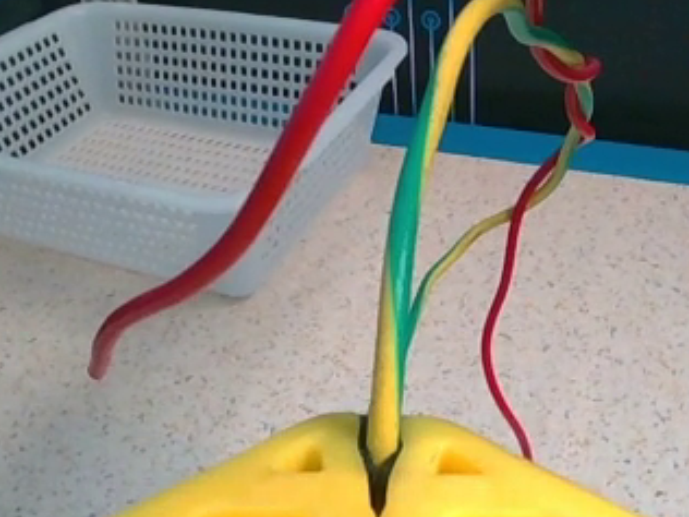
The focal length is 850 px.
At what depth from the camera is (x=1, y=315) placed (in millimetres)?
588

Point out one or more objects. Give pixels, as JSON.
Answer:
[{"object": "cables", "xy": [415, 190]}]

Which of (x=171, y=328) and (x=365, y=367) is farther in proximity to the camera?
(x=171, y=328)

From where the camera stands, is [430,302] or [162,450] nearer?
[162,450]

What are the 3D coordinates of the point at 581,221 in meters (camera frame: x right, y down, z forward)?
(0.171, -0.027, 0.610)

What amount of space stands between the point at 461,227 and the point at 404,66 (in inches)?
7.82

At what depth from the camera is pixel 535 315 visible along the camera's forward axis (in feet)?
1.764

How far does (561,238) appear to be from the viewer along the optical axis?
1.963 ft

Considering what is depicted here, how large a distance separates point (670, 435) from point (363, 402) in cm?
16.7

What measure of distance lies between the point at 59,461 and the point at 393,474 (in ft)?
1.456

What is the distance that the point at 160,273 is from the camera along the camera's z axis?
59.2cm

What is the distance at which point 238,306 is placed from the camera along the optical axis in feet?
1.881

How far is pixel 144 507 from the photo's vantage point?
75 mm

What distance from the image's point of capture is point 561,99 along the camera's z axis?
0.706 metres

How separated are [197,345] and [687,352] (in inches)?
11.68

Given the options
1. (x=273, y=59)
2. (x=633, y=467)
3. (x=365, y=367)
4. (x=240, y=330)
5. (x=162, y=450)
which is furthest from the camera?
(x=273, y=59)

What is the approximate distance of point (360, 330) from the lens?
1.781ft

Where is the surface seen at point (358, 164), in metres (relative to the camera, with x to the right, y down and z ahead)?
(0.012, -0.077, 0.685)
